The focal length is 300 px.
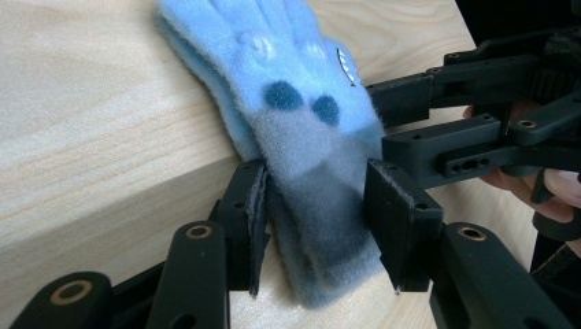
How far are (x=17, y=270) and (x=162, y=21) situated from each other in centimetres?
8.5

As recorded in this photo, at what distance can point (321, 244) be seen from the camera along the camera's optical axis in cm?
10.2

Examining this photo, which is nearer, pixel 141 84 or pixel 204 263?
pixel 204 263

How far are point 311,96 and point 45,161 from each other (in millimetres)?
85

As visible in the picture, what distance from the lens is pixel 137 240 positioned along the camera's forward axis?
0.275 ft

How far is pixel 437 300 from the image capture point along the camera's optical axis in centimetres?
6.6

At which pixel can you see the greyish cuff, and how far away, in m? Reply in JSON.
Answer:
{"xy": [321, 204], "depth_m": 0.104}

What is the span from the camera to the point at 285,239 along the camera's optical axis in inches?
4.19

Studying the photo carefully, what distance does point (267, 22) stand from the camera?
0.12m

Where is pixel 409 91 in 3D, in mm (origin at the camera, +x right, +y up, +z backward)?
(60, 37, -149)

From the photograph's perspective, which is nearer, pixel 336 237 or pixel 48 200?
pixel 48 200

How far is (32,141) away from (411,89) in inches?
5.91

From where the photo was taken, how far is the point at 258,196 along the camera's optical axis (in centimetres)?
8.1

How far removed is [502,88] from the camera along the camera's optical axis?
147 mm

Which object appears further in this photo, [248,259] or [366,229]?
[366,229]

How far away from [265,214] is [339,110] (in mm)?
53

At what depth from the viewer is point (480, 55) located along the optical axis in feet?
0.52

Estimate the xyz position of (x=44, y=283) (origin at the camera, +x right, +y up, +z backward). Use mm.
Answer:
(-58, -28, -70)
